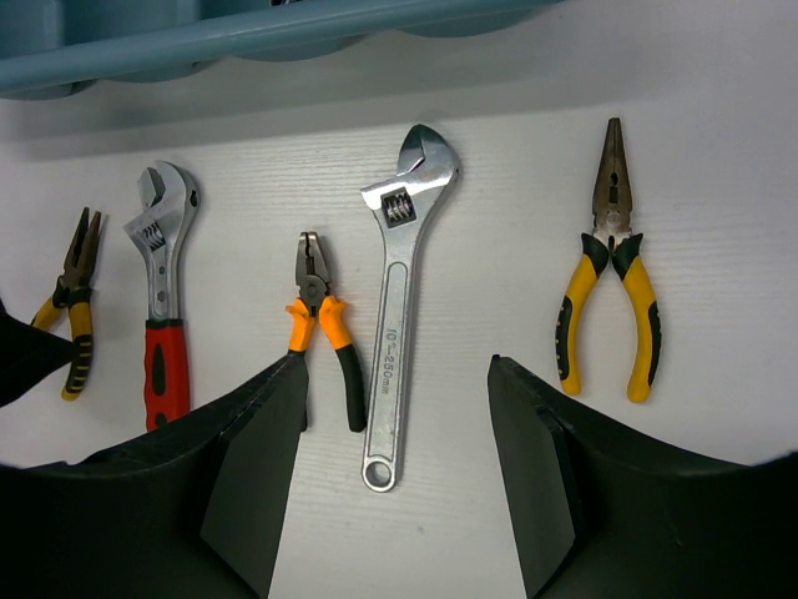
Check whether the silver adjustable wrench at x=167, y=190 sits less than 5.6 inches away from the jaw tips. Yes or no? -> No
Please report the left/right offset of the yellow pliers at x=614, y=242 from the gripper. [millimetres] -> 127 to the right
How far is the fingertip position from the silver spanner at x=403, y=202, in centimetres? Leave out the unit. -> 18.9
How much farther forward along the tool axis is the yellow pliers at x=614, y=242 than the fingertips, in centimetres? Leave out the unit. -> 13.0
